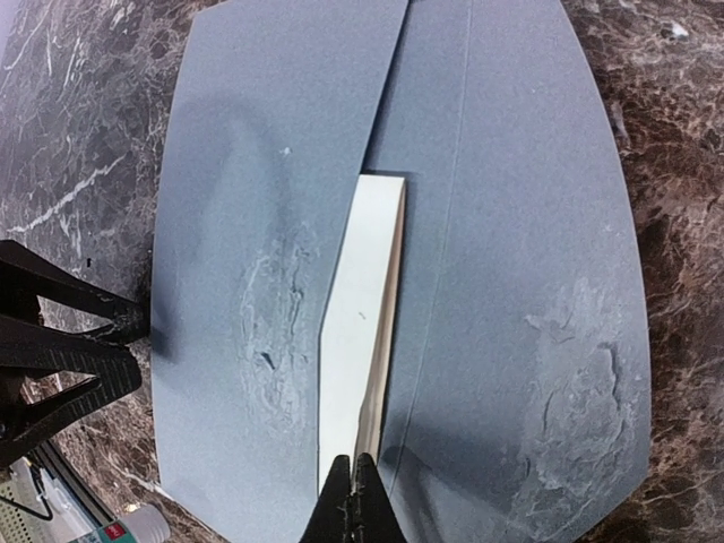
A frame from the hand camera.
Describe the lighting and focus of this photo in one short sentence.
The photo is evenly and brightly lit and mostly in focus, with a few soft shadows.
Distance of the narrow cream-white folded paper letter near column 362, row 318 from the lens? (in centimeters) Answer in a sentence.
The estimated depth of the narrow cream-white folded paper letter near column 362, row 318 from the camera is 9.6 cm.
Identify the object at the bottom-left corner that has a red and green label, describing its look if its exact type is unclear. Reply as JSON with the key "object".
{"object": "white cylindrical container or tube"}
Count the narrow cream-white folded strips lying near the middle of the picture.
One
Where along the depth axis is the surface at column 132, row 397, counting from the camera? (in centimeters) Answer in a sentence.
In camera coordinates, the surface at column 132, row 397 has a depth of 16.4 cm.
